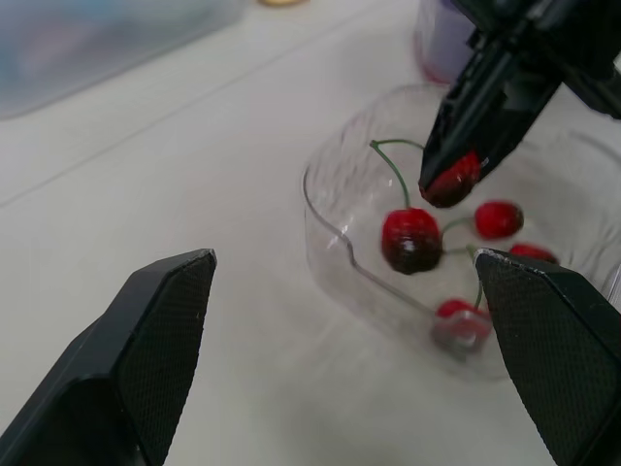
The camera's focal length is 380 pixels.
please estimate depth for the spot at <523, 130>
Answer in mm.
about 171 millimeters
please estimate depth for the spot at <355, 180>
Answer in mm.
about 293 millimeters
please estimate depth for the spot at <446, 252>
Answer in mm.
about 253 millimeters
